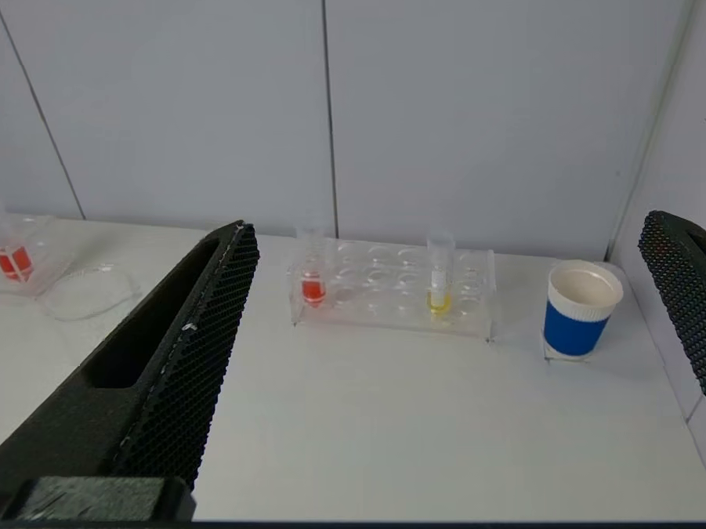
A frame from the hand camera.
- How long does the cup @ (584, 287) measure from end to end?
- 0.11 m.
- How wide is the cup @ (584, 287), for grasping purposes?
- 0.06 m.
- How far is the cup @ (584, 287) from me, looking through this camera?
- 0.55 m.
